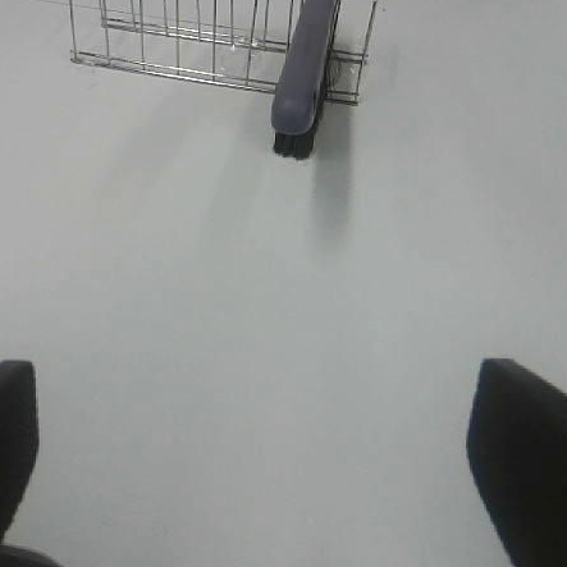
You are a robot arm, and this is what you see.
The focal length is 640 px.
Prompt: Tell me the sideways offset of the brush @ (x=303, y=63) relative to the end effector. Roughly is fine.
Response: 5 centimetres right

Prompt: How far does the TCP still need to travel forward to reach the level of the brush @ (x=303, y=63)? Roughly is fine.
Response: ~40 centimetres

